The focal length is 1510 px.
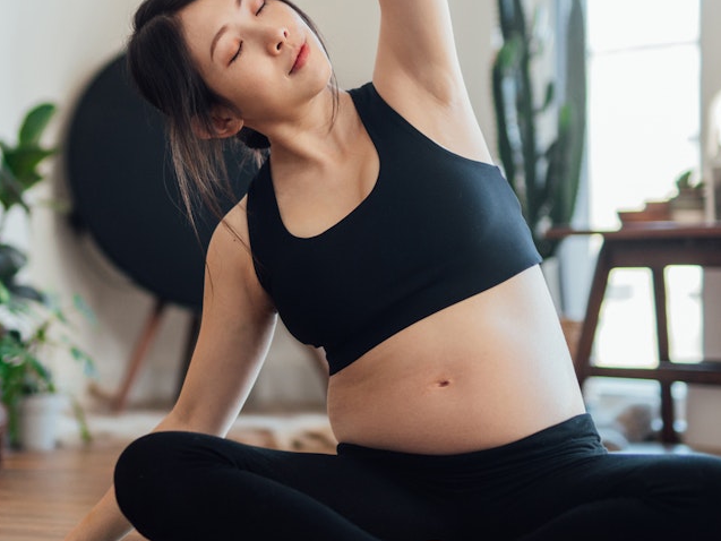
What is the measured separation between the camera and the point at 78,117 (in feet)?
13.6

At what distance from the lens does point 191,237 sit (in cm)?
412

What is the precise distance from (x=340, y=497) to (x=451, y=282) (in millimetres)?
251

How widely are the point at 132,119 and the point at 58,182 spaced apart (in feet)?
0.91

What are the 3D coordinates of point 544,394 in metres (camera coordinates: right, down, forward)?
(0.19, 0.13, 1.58)

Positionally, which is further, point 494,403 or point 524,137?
point 524,137

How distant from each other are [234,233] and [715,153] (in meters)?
2.14

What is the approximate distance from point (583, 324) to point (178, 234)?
120cm

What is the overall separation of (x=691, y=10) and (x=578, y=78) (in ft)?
1.42

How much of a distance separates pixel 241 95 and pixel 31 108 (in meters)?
2.63

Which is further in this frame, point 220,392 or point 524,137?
point 524,137

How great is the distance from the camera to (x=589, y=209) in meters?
4.28

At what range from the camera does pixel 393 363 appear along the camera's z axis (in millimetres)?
1549

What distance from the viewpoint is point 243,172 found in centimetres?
339

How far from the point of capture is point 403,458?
62.8 inches

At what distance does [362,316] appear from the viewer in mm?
1557

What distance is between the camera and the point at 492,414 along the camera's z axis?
1544mm

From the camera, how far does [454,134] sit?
1632mm

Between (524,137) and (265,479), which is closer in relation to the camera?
(265,479)

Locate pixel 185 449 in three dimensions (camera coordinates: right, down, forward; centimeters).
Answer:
(-18, 18, 151)

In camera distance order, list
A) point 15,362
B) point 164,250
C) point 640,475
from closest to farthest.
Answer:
point 640,475
point 15,362
point 164,250

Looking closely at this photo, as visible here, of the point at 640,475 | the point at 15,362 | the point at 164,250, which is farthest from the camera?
the point at 164,250

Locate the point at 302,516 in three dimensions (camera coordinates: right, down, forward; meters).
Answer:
(-0.06, 0.24, 1.46)
